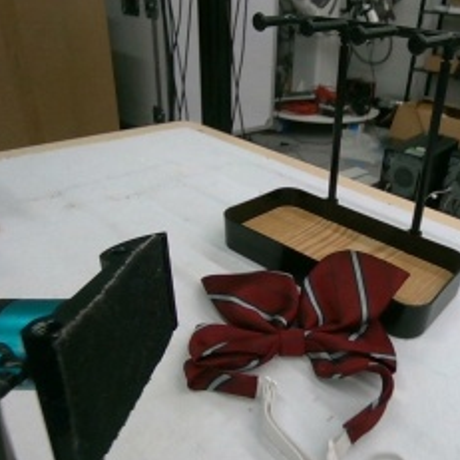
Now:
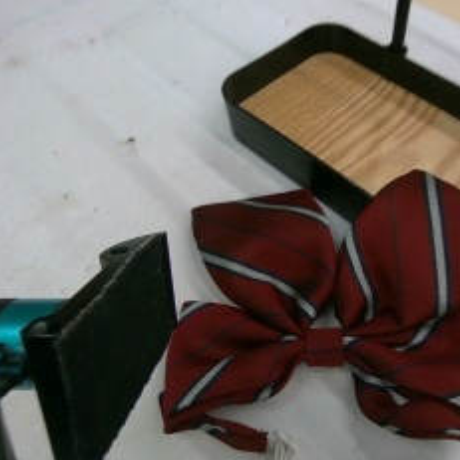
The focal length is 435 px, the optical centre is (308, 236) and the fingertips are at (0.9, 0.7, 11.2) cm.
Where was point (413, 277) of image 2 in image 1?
[346, 299]
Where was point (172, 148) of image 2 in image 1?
[185, 252]
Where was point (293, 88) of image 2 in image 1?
[267, 221]
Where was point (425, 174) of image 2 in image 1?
[350, 250]
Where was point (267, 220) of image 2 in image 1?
[254, 277]
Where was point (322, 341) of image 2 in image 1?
[291, 335]
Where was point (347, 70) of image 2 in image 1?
[301, 215]
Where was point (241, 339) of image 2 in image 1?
[238, 339]
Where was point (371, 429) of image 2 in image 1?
[324, 389]
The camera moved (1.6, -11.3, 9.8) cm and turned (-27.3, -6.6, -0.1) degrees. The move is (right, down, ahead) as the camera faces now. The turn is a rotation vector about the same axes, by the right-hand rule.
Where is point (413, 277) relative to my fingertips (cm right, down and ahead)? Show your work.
In image 1: (346, 299)
Lens distortion: small
Corrected for the turn = (346, 299) rotated by (27.3, 6.6, 0.1) degrees = (401, 85)
Parallax in y = 85 − 277 = -192 px
Pixels from centre = 85 − 236 = -151 px
Depth = (focal length × move down − pixels from centre × move ahead) / parallax = (435 × (-11.3) − (-151) × 9.8) / (-192) = (-4915.5 − (-1479.8)) / (-192) = -3435.7 / (-192) = 17.9 cm
Right of the camera = (x − centre x) × depth / focal length = (413 − 308) × 17.9 / 435 = 4.3 cm
Down from the camera = (y − centre y) × depth / focal length = (277 − 236) × 17.9 / 435 = 1.7 cm
Offset = (right, down, depth) − fingertips = (4.3, 1.7, 17.9) − (0.9, 0.7, 11.2) = (3.4, 1.0, 6.7) cm
Between the fingers? no
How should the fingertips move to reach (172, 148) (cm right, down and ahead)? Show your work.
In image 1: (185, 252)
Lens distortion: small
Corrected for the turn = (185, 252) rotated by (27.3, 6.6, 0.1) degrees = (229, 34)
Parallax in y = 34 − 148 = -114 px
Pixels from centre = 34 − 236 = -202 px
Depth = (focal length × move down − pixels from centre × move ahead) / parallax = (435 × (-11.3) − (-202) × 9.8) / (-114) = (-4915.5 − (-1979.6)) / (-114) = -2935.9 / (-114) = 25.8 cm
Right of the camera = (x − centre x) × depth / focal length = (172 − 308) × 25.8 / 435 = -8.1 cm
Down from the camera = (y − centre y) × depth / focal length = (148 − 236) × 25.8 / 435 = -5.2 cm
Offset = (right, down, depth) − fingertips = (-8.1, -5.2, 25.8) − (0.9, 0.7, 11.2) = (-9.0, -5.9, 14.6) cm
Between the fingers? no
